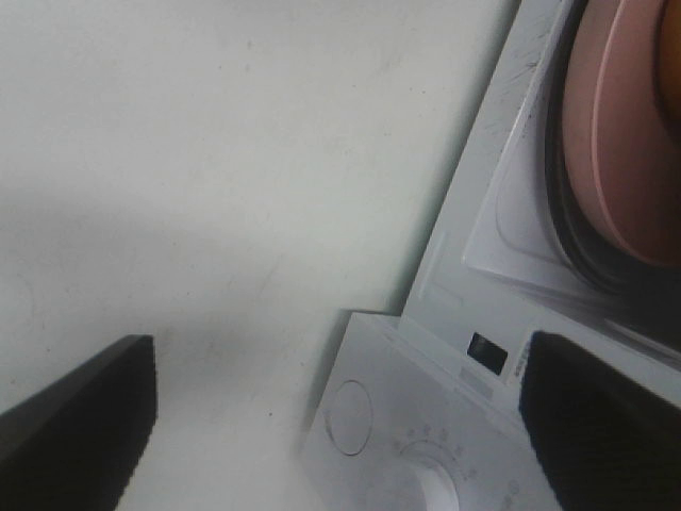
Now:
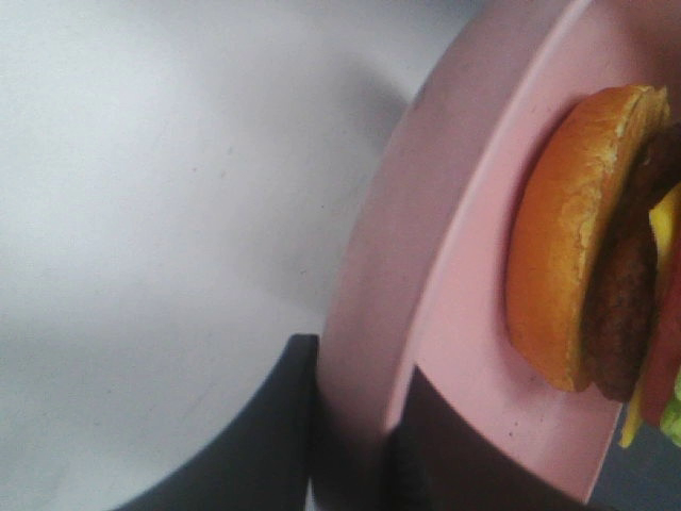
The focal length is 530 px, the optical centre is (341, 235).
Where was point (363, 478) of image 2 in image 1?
moved
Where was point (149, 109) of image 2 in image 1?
[166, 33]
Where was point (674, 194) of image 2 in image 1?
out of view
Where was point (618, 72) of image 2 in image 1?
out of view
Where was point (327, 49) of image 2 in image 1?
out of view
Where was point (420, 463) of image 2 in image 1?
on the gripper
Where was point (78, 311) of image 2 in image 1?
[150, 213]
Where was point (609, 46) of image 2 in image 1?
out of view
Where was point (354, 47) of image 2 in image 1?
out of view
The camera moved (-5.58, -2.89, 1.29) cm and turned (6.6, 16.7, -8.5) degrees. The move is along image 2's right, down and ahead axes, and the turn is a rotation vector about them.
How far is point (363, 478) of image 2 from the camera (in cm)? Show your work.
Same point in image 1: it moved, so can't triangulate
Depth ≈ 7.8 cm
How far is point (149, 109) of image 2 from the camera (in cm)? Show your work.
Same point in image 1: (166, 33)
Lens distortion: small
With the camera's turn undone = (166, 33) rotated by (-6.6, -16.7, 8.5) degrees = (17, 39)
Parallax in x = 17 - 149 = -132 px
Pixels from centre = 17 - 341 = -324 px
Depth = (focal length * move right - pixels from centre * move ahead) / parallax = (530 * (-5.58) - (-324) * 1.29) / (-132) = (-2957.4 - (-417.96)) / (-132) = -2539.44 / (-132) = 19.2 cm
